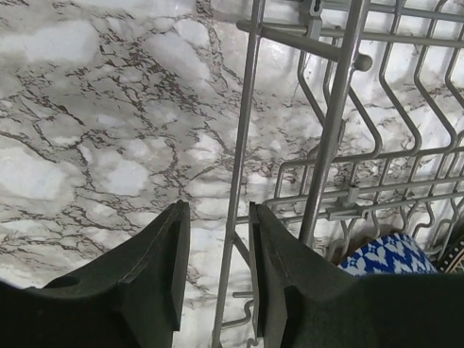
By how much, and which way, is the blue-and-white patterned bowl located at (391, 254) off to the side of the gripper (m)? Tell me briefly.

I'd say 0.120 meters to the right.

What forward advance puts the fingertips level with the blue-and-white patterned bowl (m)? Tell me briefly.

I'd say 0.041 meters.

